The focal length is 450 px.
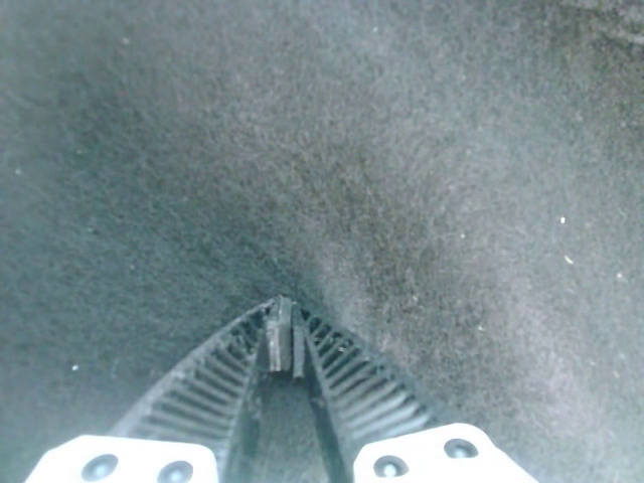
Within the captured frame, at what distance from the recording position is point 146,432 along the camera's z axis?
0.265 ft

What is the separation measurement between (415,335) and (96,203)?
0.101 meters

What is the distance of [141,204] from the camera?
12.6 cm

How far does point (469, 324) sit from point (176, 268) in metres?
0.091

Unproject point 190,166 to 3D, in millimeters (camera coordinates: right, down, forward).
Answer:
(-40, -21, 129)

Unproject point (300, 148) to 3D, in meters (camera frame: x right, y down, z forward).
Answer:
(-0.009, -0.028, 0.136)

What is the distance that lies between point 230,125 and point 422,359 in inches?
3.67

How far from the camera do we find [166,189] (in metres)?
0.128

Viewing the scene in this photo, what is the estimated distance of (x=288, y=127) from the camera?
0.135m

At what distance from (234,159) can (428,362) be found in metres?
0.087

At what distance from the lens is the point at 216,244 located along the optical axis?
0.430 feet

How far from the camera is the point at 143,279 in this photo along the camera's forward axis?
0.409ft

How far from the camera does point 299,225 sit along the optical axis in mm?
136

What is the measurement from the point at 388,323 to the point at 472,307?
0.089 feet

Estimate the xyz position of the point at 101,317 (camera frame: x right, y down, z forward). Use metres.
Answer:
(-0.061, 0.020, 0.121)

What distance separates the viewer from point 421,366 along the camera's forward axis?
145mm

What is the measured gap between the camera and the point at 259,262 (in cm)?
13.4
